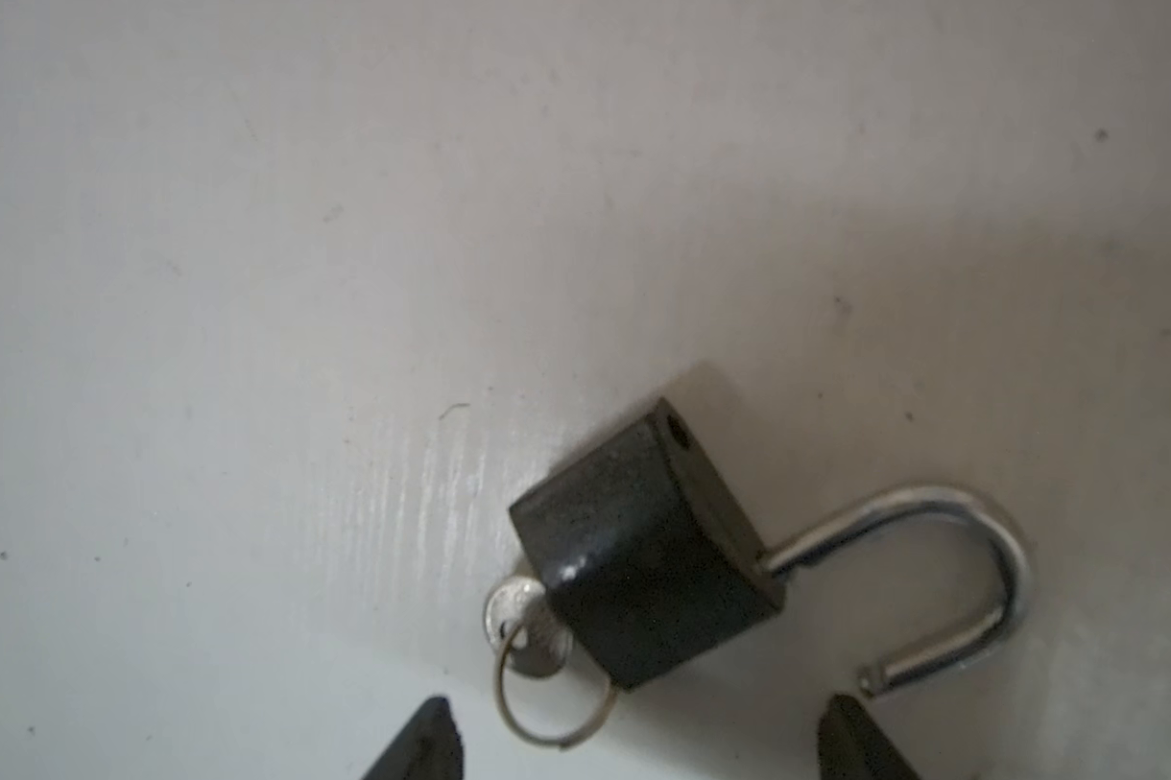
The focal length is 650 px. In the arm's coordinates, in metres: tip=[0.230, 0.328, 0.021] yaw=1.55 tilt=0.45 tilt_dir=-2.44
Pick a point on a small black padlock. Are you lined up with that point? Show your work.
Small black padlock: pixel (644, 540)
Spot straight below the gripper: (657, 681)
Error right in the image ≈ 0.003 m
Error up in the image ≈ 0.029 m
Image right, in the arm's axes = (cos(yaw), sin(yaw)) = (cos(1.55), sin(1.55)) = (0.021, 1.000)
Image up, in the arm's axes = (-sin(yaw), cos(yaw)) = (-1.000, 0.021)
Move = error right × image right + error up × image up = 0.003 × (0.021, 1.000) + 0.029 × (-1.000, 0.021) = (-0.029, 0.004) m
Target = tip + move = (0.230, 0.328) + (-0.029, 0.004) = (0.201, 0.332) m
Distance to move = √((-0.029)² + 0.004²) = 0.029 m
Lined up (within 0.02 m)? 0.029 ≥ 0.02, so no
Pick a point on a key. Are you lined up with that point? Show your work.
Key: pixel (529, 617)
Spot straight below the gripper: (657, 681)
Error right in the image ≈ -0.022 m
Error up in the image ≈ 0.008 m
Image right, in the arm's axes = (cos(yaw), sin(yaw)) = (cos(1.55), sin(1.55)) = (0.021, 1.000)
Image up, in the arm's axes = (-sin(yaw), cos(yaw)) = (-1.000, 0.021)
Move = error right × image right + error up × image up = -0.022 × (0.021, 1.000) + 0.008 × (-1.000, 0.021) = (-0.008, -0.022) m
Target = tip + move = (0.230, 0.328) + (-0.008, -0.022) = (0.222, 0.306) m
Distance to move = √((-0.008)² + (-0.022)²) = 0.023 m
Lined up (within 0.02 m)? 0.023 ≥ 0.02, so no
